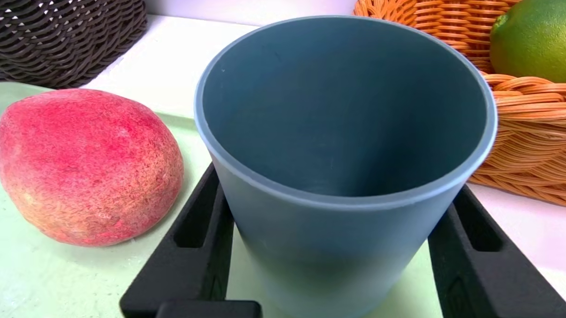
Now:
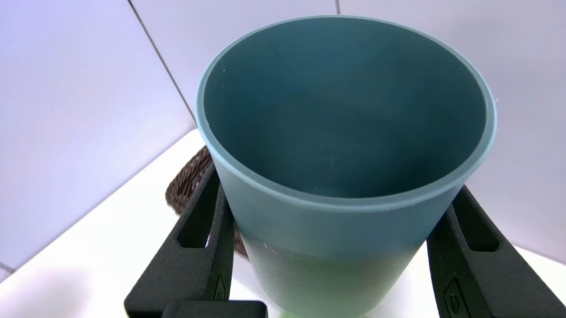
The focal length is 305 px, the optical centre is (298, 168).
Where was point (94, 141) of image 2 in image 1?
out of view
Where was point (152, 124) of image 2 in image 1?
out of view
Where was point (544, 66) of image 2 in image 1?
out of view
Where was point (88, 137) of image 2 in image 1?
out of view
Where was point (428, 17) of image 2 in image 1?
out of view
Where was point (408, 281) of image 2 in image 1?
[139, 71]
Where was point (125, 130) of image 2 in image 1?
out of view
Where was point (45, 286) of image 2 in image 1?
out of view
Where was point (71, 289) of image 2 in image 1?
out of view
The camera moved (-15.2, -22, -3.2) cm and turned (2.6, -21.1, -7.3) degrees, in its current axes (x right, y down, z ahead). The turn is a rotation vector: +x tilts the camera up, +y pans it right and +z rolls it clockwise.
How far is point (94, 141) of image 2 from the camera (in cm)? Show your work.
In image 1: out of view, so can't triangulate
Depth by eye ≈ 51.8 cm
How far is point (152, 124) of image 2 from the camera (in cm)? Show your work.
In image 1: out of view, so can't triangulate
Depth by eye ≈ 59.6 cm
